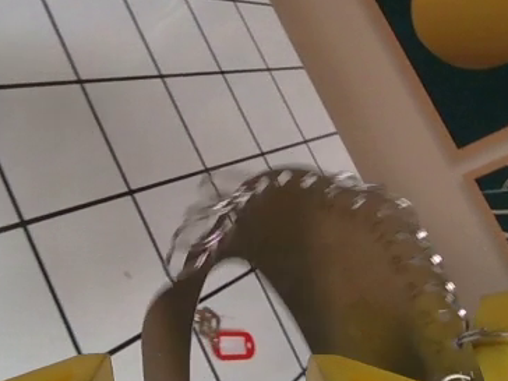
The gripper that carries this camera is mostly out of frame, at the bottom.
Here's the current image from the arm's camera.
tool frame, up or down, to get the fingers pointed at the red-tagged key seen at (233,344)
Down
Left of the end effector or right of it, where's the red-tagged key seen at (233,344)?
Right
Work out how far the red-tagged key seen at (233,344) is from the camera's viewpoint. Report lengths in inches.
Approx. 17.5 in
